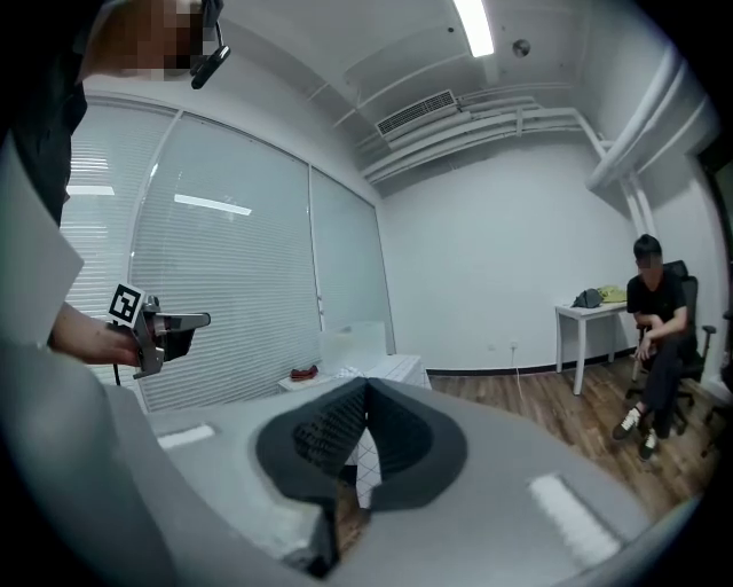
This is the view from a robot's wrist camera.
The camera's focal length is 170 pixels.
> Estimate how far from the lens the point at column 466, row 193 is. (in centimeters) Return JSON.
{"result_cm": 181.9}
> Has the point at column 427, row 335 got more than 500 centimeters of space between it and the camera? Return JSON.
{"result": false}
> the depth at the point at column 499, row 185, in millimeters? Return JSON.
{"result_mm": 1587}
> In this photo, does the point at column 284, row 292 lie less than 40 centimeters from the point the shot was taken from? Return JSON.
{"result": false}
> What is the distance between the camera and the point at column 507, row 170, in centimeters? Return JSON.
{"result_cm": 150.7}
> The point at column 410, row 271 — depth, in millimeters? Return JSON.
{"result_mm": 2219}
